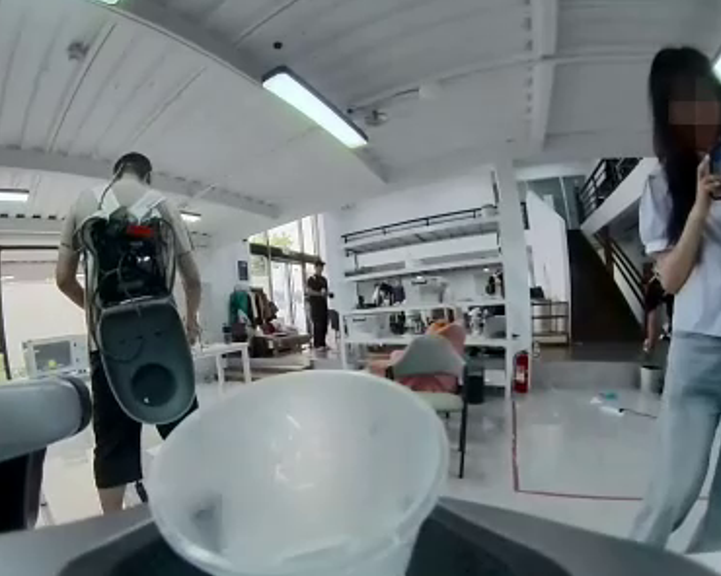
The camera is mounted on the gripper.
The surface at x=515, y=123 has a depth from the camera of three hundred six centimetres.
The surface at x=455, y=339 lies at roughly two hundred three centimetres from the camera.
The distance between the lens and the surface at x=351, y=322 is three hundred seventy-one centimetres.
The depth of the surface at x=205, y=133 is two hundred fifty-six centimetres.
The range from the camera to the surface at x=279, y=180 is three hundred eighty-seven centimetres.
